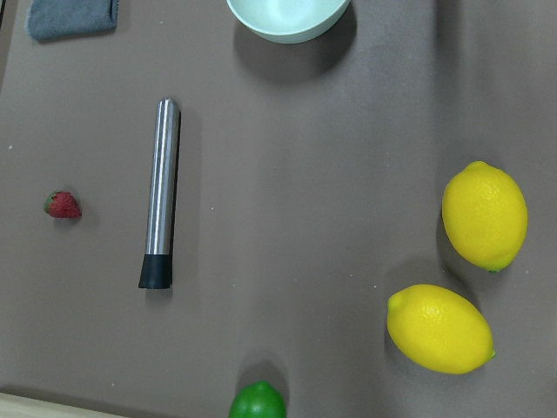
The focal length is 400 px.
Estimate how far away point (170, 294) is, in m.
0.432
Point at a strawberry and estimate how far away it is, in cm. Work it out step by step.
Position in the image: (61, 205)
Edge pixels: (62, 192), (62, 217)
Apparent size = 217 - 192 = 25 px
True size ≈ 2.8 cm
Depth = focal length * true size / apparent size = 400 * 2.8 / 25 = 44.8 cm
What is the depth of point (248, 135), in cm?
43.4
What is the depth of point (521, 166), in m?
0.370
